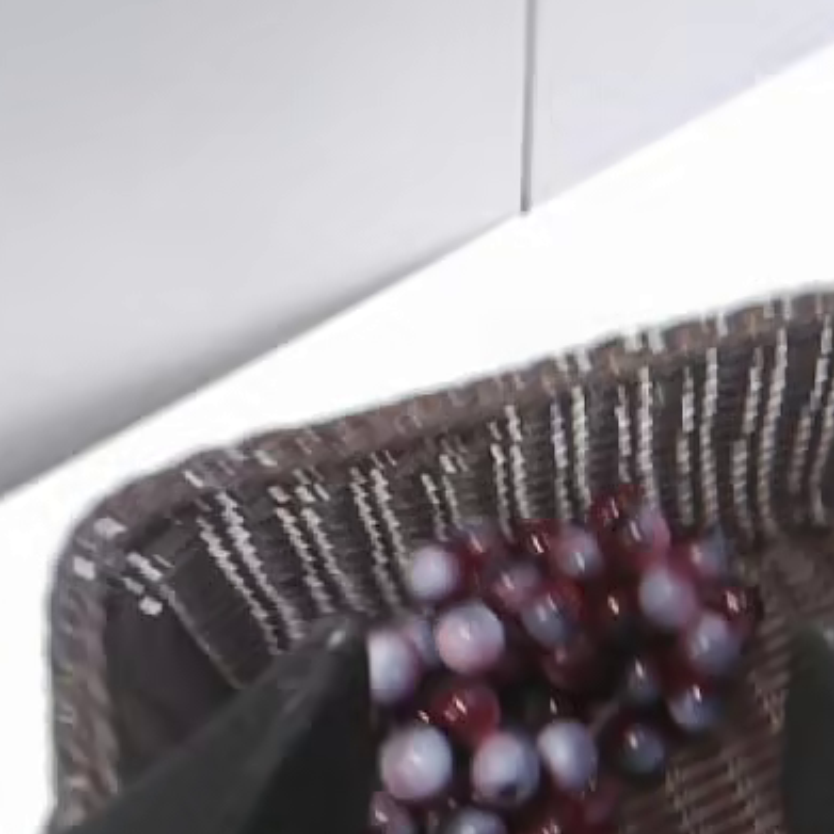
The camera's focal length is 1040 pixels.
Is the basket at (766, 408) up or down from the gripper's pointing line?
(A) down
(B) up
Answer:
A
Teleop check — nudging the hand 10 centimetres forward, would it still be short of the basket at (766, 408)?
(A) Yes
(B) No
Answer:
A
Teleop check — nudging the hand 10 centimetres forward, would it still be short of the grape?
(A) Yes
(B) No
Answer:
A
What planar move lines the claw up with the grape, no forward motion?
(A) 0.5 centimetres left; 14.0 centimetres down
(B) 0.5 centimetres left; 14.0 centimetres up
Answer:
A
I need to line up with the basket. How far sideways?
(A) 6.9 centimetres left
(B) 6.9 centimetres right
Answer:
B
